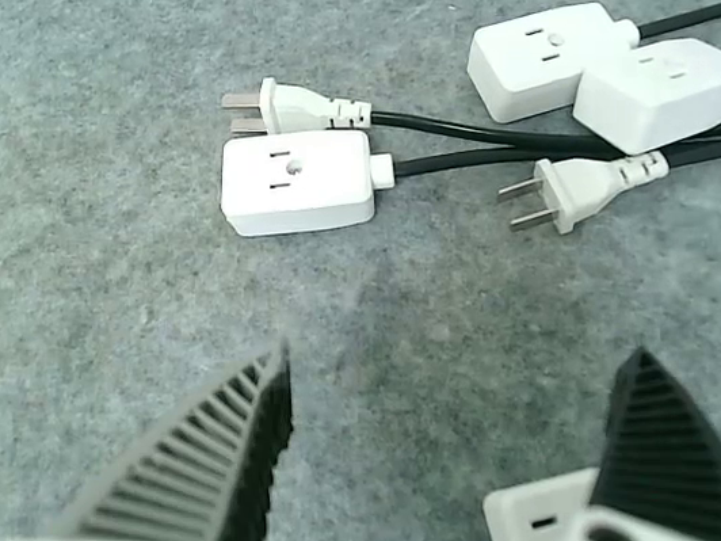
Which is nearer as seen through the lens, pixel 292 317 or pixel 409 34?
pixel 292 317

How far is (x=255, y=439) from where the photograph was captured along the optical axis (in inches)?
3.76

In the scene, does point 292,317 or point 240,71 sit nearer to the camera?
point 292,317

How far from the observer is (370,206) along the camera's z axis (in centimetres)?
19.8

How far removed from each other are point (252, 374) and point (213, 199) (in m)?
0.120

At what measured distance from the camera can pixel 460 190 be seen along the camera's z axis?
0.207 m

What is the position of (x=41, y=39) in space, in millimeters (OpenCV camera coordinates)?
(-134, -97, 254)

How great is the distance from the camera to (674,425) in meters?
0.095

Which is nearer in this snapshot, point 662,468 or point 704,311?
point 662,468

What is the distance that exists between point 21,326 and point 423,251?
137 millimetres

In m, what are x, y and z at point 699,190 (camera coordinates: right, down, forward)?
(0.109, -0.026, 0.199)

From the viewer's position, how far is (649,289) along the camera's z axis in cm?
18.9

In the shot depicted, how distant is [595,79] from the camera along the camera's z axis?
0.190 metres

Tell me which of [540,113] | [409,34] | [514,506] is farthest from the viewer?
[409,34]

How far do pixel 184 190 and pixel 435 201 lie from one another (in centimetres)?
9.0

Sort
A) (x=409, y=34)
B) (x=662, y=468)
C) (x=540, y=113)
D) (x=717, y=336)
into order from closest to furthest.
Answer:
(x=662, y=468), (x=717, y=336), (x=540, y=113), (x=409, y=34)

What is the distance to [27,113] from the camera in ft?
0.787

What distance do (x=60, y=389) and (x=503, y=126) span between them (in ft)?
0.563

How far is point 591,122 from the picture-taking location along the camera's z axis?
0.639 ft

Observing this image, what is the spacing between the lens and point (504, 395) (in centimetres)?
18.1

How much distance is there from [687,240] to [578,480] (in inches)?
3.46

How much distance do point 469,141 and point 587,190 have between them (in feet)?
0.145

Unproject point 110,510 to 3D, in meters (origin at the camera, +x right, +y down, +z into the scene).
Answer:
(-0.033, 0.031, 0.081)
